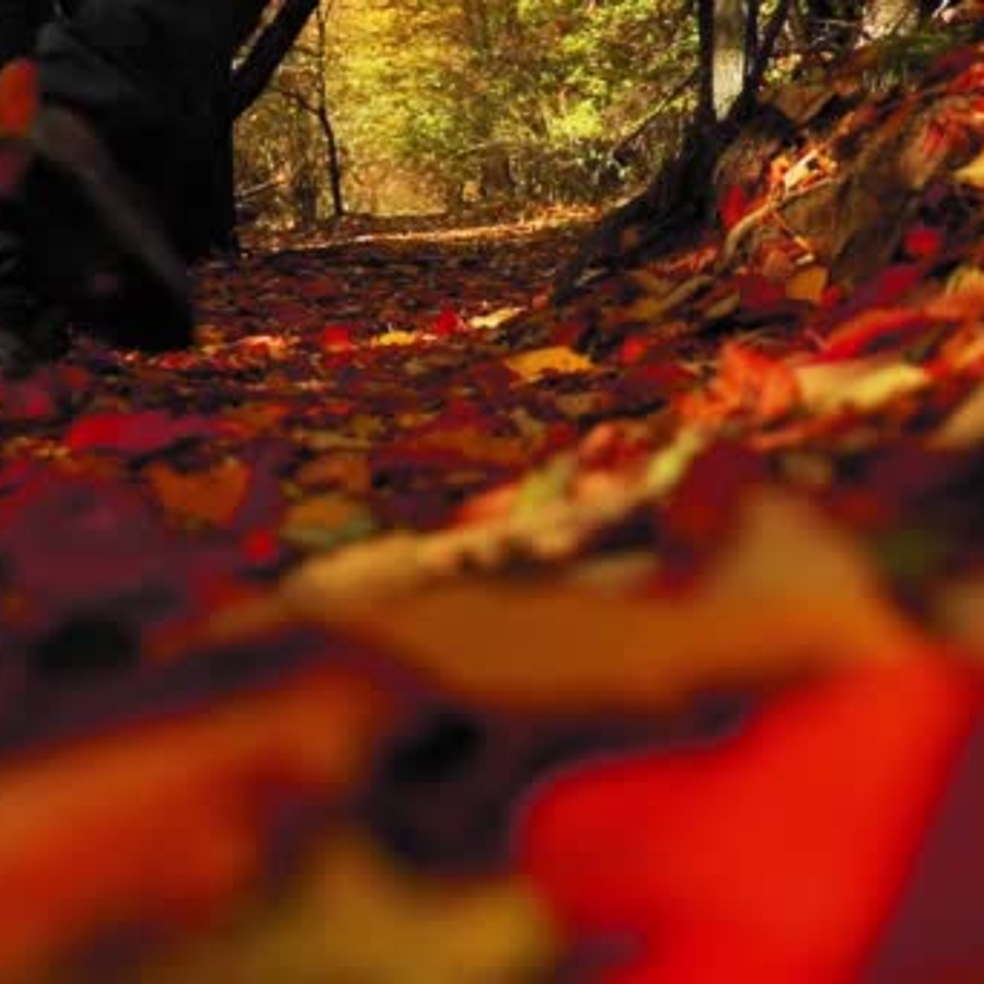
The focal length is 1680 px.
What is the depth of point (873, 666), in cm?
54.1
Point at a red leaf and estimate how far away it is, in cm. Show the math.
Pixel: (136, 433)
Edges: (67, 435), (217, 427)
Size in the image = √((217 - 67)² + (435 - 427)²) = 150 px
Actual size ≈ 9.9 cm
Depth = focal length × actual size / size in the image = 1680 × 9.9 / 150 = 110.9 cm
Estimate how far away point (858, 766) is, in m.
0.53
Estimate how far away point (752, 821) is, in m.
0.53
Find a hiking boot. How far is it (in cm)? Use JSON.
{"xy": [82, 217], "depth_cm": 121.5}
